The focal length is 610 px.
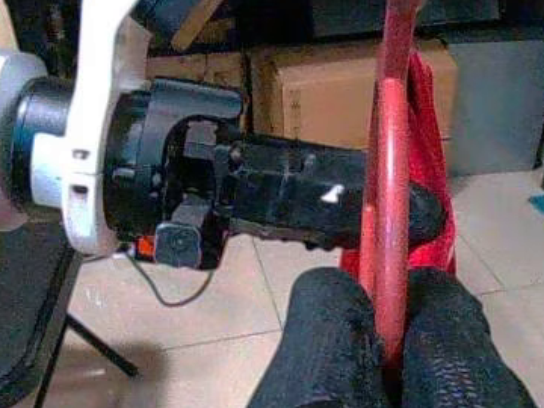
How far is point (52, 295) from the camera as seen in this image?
88.8 centimetres

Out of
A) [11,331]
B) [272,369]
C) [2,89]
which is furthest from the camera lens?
[11,331]

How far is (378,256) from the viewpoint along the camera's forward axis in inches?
3.09

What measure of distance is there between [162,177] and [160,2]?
51mm

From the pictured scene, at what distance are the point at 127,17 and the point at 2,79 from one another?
1.67 inches

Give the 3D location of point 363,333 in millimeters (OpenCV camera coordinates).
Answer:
(11, 16, 73)

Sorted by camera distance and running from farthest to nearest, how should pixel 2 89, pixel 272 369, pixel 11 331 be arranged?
pixel 11 331 → pixel 2 89 → pixel 272 369

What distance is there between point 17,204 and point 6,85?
4.0cm

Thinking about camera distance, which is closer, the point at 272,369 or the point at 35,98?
the point at 272,369

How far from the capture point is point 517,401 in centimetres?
6.3

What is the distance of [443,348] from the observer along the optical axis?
0.070 metres

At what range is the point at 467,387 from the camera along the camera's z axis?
6.4cm

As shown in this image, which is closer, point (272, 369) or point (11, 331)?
point (272, 369)

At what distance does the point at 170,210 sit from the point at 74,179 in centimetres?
3.0

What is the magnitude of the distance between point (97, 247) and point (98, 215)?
13 mm

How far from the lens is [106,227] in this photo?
201mm

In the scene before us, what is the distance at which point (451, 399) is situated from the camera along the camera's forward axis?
2.47 inches

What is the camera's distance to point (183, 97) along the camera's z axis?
0.190 m

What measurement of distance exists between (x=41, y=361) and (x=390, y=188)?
32.96 inches

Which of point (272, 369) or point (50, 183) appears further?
point (50, 183)

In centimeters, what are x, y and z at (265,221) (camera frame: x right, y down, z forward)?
(-0.2, 0.6, 19.3)

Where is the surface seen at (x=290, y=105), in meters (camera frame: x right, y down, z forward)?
(0.048, -0.229, 1.432)

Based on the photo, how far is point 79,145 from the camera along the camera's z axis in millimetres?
188
